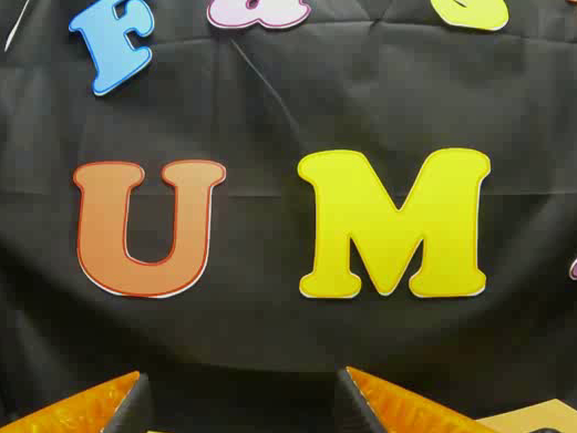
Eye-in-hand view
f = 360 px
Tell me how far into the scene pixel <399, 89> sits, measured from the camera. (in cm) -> 57.3
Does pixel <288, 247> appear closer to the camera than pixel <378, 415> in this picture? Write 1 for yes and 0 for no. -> 0
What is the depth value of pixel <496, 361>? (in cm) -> 58.0
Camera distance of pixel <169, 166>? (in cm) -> 58.8
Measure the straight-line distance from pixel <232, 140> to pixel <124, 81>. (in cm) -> 28.7
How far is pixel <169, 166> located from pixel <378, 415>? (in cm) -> 56.8
